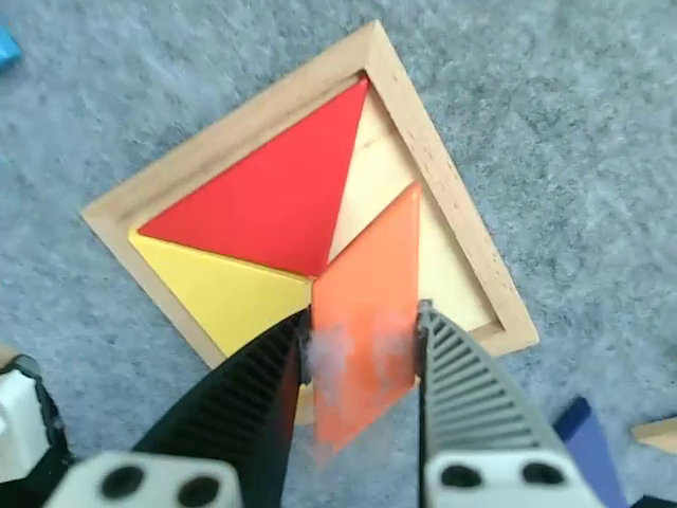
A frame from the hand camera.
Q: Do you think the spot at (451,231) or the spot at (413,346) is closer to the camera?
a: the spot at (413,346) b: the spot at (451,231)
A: a
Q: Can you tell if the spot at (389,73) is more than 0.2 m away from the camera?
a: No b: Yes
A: a
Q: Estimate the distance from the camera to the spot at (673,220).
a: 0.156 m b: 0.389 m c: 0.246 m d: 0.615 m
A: a
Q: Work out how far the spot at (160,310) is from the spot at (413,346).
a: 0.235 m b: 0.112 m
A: b
